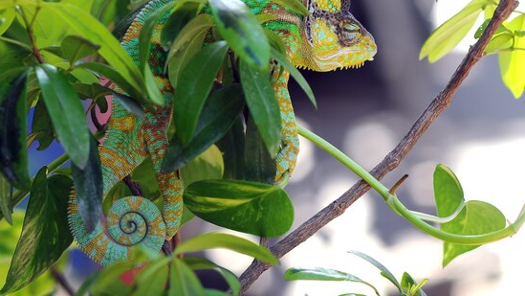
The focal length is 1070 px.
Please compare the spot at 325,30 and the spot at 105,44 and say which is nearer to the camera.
spot at 105,44
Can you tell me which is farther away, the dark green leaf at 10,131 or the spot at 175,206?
spot at 175,206
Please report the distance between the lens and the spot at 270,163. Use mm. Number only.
666
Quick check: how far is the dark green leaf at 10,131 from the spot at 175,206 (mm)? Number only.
156
